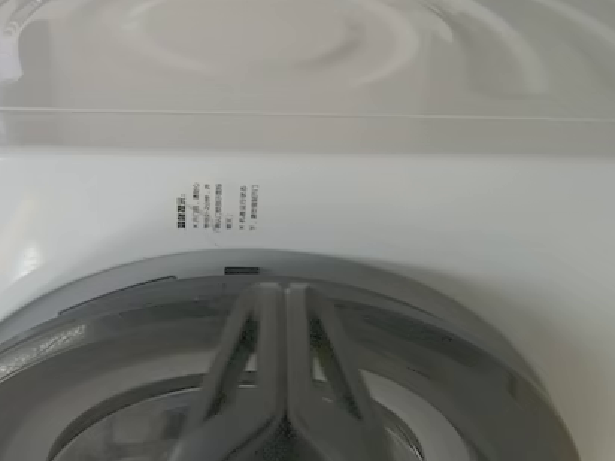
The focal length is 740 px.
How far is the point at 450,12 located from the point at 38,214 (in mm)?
378

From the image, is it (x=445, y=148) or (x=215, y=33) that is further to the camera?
(x=215, y=33)

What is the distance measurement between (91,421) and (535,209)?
0.293 m

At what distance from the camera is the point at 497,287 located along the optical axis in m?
0.430

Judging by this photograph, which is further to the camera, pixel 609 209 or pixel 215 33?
pixel 215 33

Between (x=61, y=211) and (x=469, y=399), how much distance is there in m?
0.247

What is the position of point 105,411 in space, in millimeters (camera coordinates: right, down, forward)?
(-124, 111, 447)

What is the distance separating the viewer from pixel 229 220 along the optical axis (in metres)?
0.392

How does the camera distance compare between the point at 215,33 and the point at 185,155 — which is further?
the point at 215,33

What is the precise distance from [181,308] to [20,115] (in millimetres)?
141

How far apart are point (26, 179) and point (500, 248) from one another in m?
0.262

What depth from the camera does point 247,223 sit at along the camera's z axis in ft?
1.292

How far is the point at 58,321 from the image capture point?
15.33 inches

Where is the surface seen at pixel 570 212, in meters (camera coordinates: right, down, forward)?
(0.144, -0.010, 0.406)

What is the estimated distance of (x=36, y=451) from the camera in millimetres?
458

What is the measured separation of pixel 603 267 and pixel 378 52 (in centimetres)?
20.1

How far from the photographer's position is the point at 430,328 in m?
0.387

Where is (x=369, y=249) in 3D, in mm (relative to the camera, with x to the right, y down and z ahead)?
(34, 10, 409)

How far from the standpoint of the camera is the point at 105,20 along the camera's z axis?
528mm

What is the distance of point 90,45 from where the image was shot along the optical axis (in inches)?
19.14

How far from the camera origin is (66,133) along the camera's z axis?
0.381 metres
